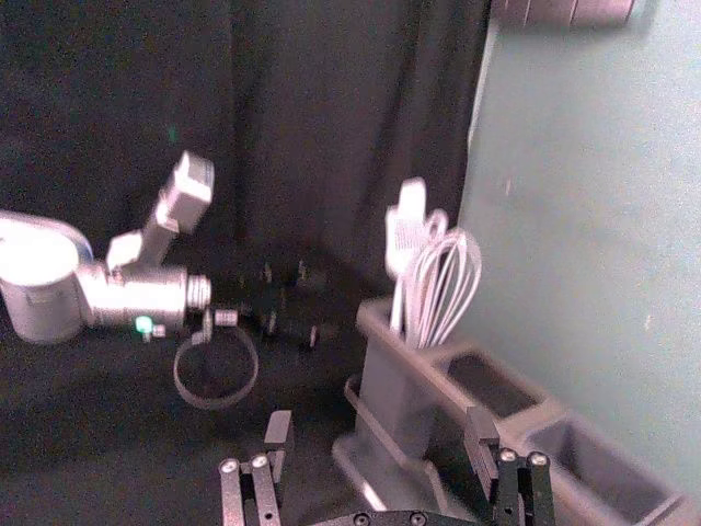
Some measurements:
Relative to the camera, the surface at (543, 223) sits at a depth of 82 cm.
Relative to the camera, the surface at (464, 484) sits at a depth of 40 cm.
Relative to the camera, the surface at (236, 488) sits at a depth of 12 cm.
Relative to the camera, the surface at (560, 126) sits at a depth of 77 cm.
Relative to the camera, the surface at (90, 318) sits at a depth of 38 cm.
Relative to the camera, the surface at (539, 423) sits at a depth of 25 cm.
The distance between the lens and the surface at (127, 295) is 38 cm.
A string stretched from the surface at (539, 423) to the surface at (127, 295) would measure 34 cm.
